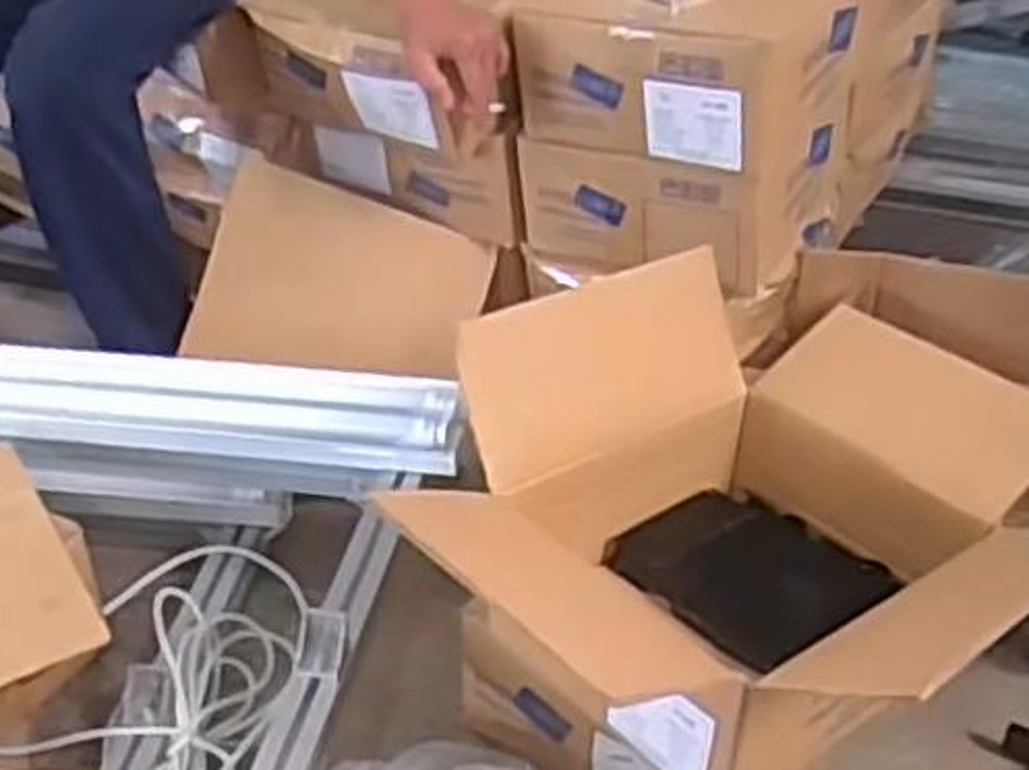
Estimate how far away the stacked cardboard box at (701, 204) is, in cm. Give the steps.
Edges: (524, 225), (836, 185)
Physical span ≈ 36.8 cm
Apparent span = √((836 − 524)² + (225 − 185)²) = 315 px
Focal length ≈ 1290 px
Depth = focal length × physical span ÷ apparent span = 1290 × 36.8 ÷ 315 = 150.7 cm
